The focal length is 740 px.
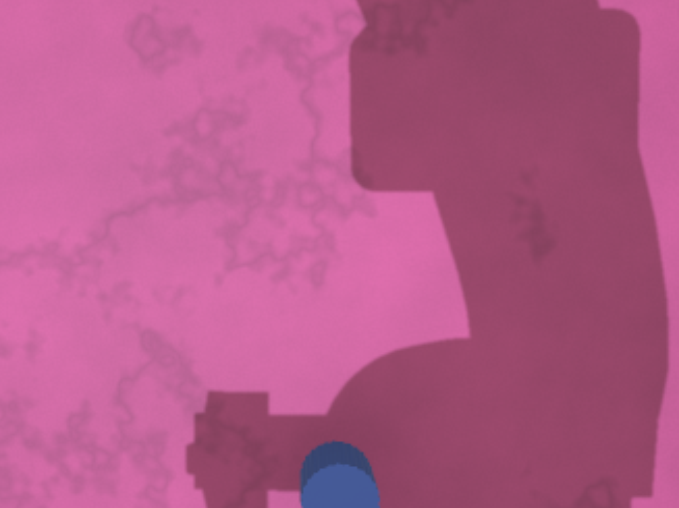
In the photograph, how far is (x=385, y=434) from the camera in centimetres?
23.8

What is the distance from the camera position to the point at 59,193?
22.5 cm

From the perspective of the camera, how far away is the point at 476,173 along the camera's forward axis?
0.767ft

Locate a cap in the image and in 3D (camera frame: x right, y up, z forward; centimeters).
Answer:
[339, 490], at (0.0, -7.0, 21.7)

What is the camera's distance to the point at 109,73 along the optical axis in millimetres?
224

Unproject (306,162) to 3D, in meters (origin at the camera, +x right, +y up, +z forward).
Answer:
(-0.011, 0.028, 0.230)

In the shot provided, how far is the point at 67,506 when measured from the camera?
23.3cm

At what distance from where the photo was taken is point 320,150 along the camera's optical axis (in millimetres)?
230

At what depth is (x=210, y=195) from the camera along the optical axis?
9.00 inches

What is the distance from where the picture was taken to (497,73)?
232 millimetres
